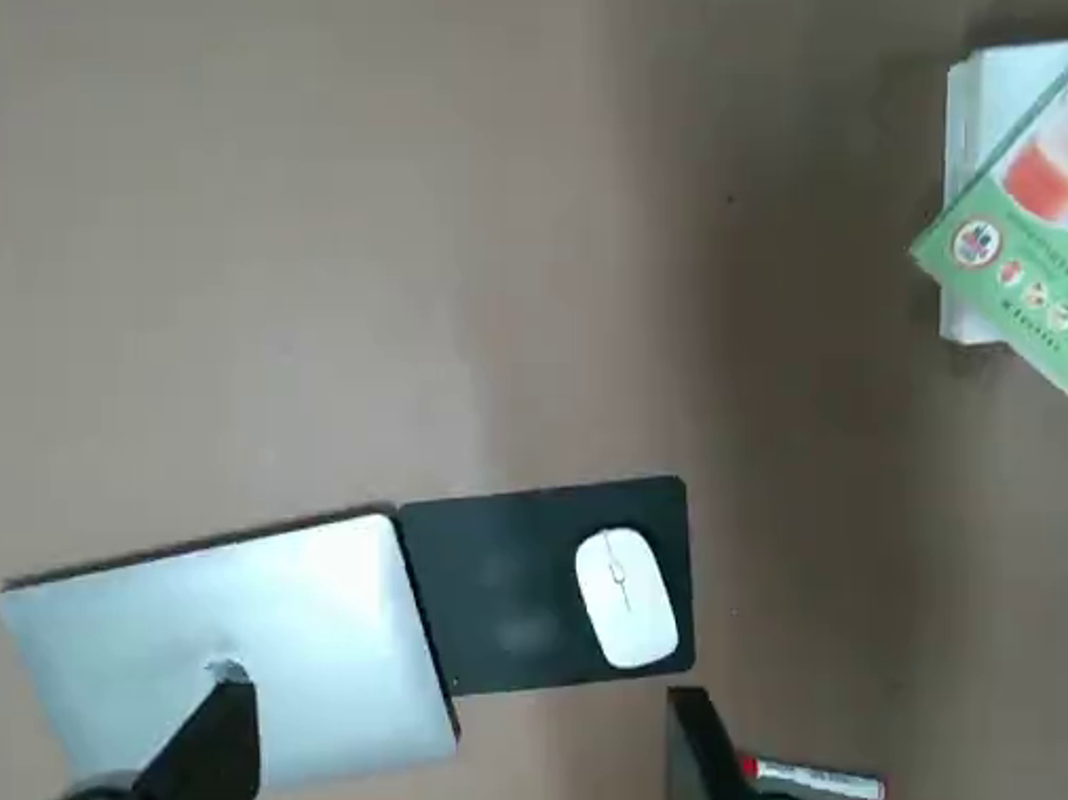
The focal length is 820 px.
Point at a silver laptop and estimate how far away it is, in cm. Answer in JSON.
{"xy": [123, 646], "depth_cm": 61.2}
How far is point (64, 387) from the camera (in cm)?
56.4
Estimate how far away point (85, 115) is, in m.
0.51
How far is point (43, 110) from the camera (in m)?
0.51
